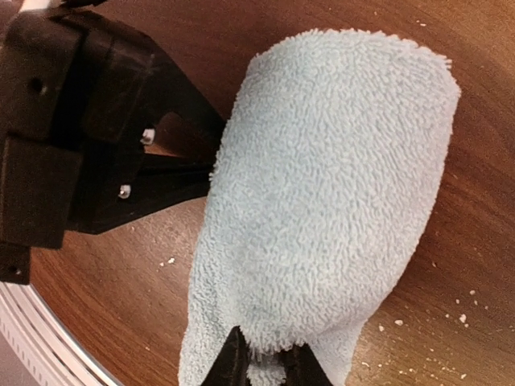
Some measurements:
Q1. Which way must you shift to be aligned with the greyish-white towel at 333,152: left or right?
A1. That's right.

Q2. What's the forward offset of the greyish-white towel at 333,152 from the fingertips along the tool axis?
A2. 0.8 inches.

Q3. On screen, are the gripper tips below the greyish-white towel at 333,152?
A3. Yes.

